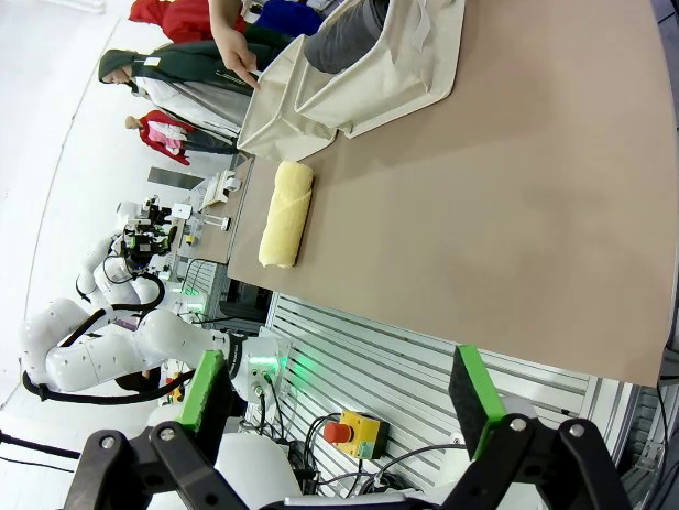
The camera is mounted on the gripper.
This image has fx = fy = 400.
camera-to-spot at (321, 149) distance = 84.0 centimeters
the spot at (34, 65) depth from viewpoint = 354.3 centimeters
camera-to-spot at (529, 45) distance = 40.3 centimeters
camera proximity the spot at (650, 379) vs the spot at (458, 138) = the spot at (650, 379)
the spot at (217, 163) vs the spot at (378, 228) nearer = the spot at (378, 228)
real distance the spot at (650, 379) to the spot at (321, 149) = 74.3 centimeters
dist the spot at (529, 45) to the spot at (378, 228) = 33.6 centimeters
